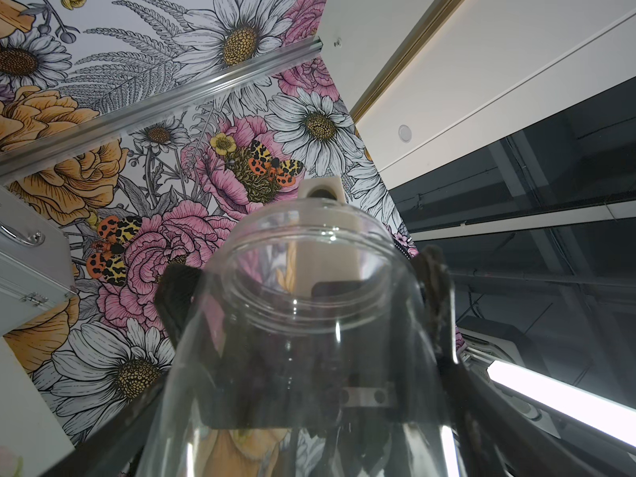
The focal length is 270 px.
Depth-wise, the surface at column 601, row 173 exceeds the surface at column 14, row 413 by 57.7 inches.
The camera is separated from the surface at column 592, row 132 by 73.2 inches.
The surface at column 465, row 99 appears at a camera distance of 62.8 inches.
In this image, the depth of the surface at column 136, row 180 is roughly 25.7 inches.
The estimated depth of the surface at column 170, row 180 from the camera is 26.6 inches.
The distance from the camera to the surface at column 116, row 181 is 25.2 inches.
